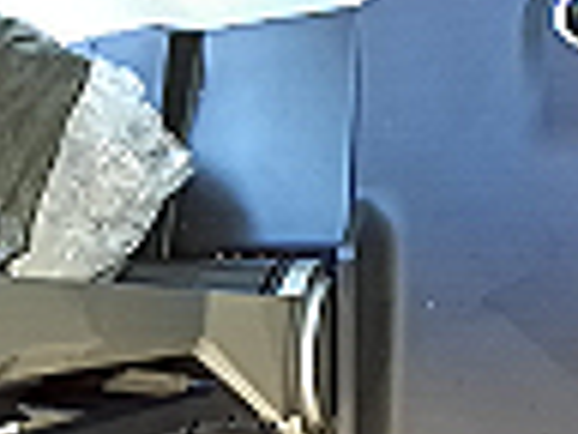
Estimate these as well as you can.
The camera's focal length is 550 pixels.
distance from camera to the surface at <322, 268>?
38.2cm
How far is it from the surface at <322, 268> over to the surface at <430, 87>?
16.8cm
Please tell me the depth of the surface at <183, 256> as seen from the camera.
49.7cm
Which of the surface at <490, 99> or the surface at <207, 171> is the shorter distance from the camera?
the surface at <490, 99>
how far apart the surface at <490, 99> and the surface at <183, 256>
29.1cm
